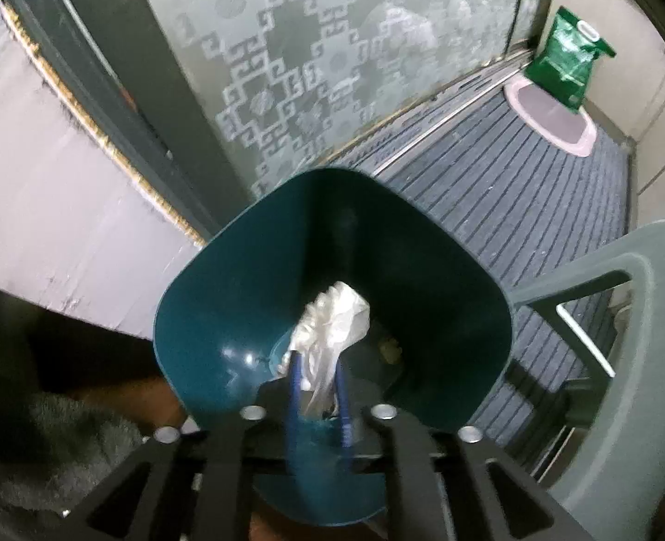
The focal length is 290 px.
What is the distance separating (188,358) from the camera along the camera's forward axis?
211mm

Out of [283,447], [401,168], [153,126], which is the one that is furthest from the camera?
[401,168]

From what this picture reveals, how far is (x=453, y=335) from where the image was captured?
266mm

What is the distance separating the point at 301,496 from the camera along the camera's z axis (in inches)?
5.99

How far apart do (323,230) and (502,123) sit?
0.72 meters

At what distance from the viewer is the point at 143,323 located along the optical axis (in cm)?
26.9

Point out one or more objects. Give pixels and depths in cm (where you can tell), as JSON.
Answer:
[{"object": "teal bin", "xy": [207, 305], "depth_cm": 24.4}, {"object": "striped floor mat", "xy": [526, 166], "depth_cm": 57.2}, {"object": "crumpled white tissue", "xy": [332, 323]}, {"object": "yellowish scrap", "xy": [390, 349], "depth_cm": 42.8}, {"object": "frosted patterned door", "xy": [318, 64], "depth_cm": 25.8}]

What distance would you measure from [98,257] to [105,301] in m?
0.06

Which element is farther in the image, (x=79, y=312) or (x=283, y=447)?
(x=79, y=312)

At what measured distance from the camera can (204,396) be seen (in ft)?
0.66

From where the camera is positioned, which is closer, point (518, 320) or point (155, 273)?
point (155, 273)

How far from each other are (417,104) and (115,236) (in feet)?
1.75

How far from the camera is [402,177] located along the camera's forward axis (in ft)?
1.85

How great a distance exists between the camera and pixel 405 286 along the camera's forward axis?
30.0cm

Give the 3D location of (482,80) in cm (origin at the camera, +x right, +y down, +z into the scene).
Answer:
(41.7, -52.2, 56.6)

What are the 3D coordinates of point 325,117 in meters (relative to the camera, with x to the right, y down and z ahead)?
(-0.008, -0.203, 0.336)

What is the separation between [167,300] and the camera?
7.44 inches

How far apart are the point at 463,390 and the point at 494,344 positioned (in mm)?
45
